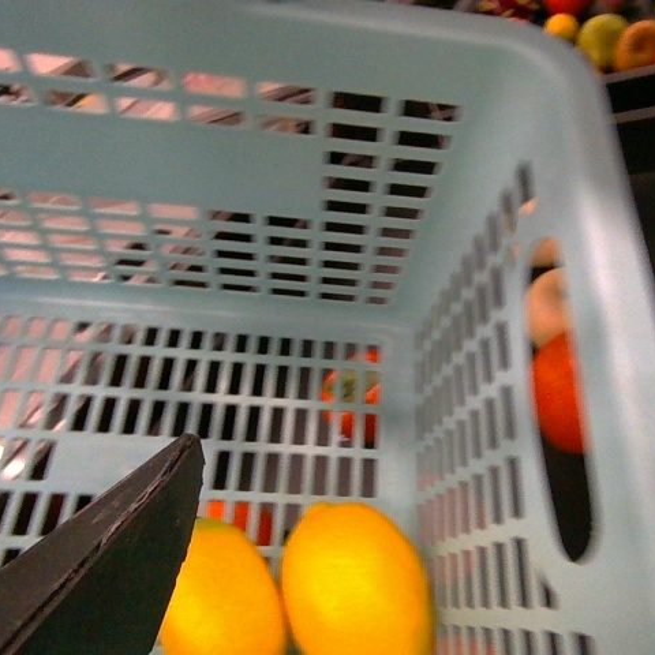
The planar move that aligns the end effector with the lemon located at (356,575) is 1 inch to the left and 5 inches down.
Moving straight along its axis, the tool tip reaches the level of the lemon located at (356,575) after 3 inches.
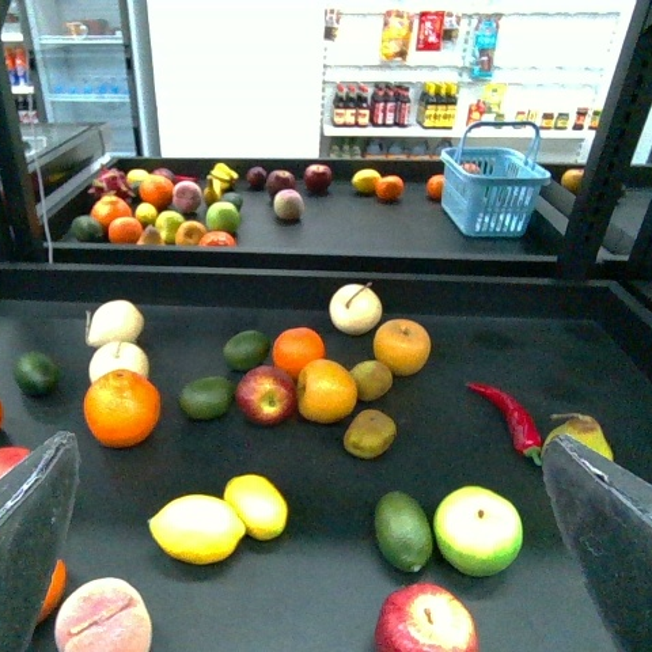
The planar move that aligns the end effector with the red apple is 5 inches to the right and 14 inches down.
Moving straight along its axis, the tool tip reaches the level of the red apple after 7 inches.
